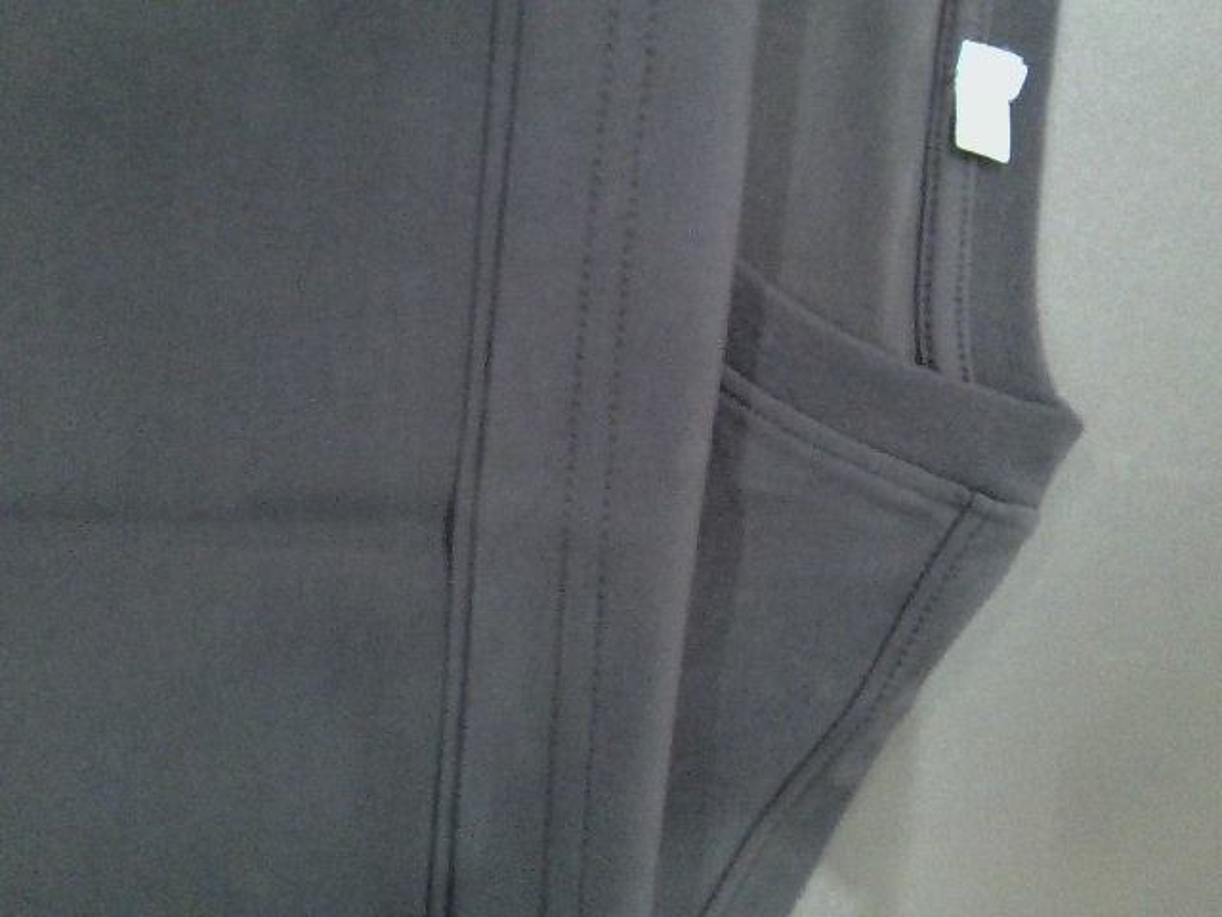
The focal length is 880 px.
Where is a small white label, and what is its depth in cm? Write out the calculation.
Location: (990, 75)
Edge pixels: (975, 153), (996, 48)
Apparent size = sqrt((996 - 975)**2 + (153 - 48)**2) = 107 px
Actual size ~ 1.9 cm
Depth = focal length * actual size / apparent size = 880 * 1.9 / 107 = 15.6 cm
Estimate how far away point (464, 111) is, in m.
0.139
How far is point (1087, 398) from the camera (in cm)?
16.3
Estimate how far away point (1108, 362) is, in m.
0.164
